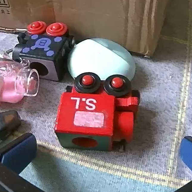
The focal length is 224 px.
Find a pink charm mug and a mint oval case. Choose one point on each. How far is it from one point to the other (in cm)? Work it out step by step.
Pink charm mug: at (6, 85), depth ≈ 15.7 cm
Mint oval case: at (101, 59), depth ≈ 17.6 cm
Gap in the image plane ≈ 7.5 cm
Depth gap = 17.6 - 15.7 = 1.9 cm
Straight-line distance = √(gap in the image plane² + depth gap²) = √(7.5² + 1.9²) = 7.7 cm
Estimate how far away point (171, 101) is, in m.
0.177
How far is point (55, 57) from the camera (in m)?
0.170
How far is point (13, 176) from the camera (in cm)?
6.8
